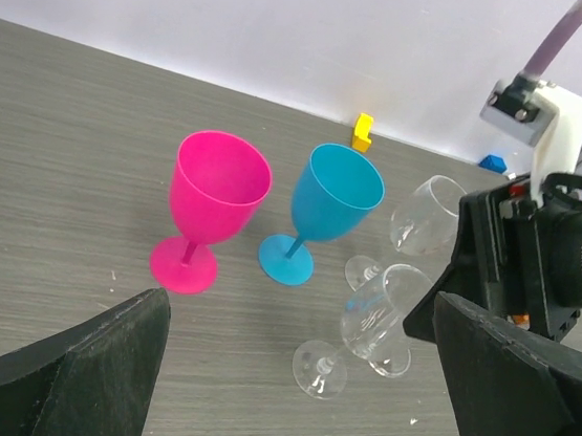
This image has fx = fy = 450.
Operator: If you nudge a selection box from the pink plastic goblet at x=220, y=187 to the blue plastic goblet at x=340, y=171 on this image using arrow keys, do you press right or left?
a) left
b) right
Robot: b) right
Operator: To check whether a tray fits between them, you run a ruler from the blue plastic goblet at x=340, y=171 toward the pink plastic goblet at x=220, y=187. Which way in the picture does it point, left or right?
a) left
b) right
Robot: a) left
